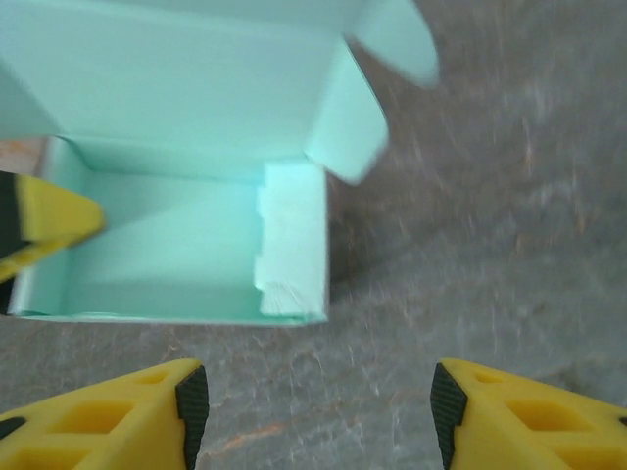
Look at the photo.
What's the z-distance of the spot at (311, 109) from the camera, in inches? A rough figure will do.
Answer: 8 in
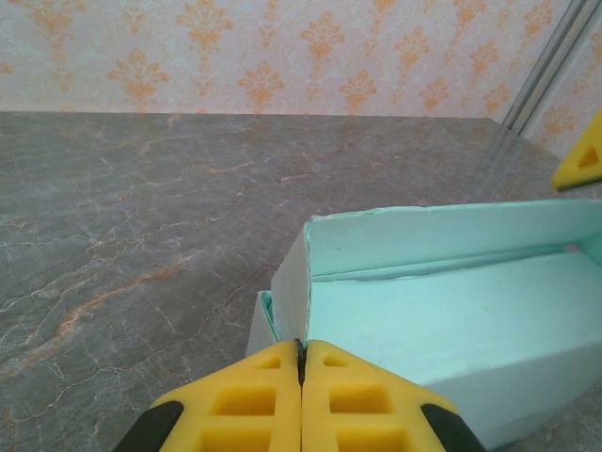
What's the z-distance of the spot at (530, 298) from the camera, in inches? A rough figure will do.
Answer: 5 in
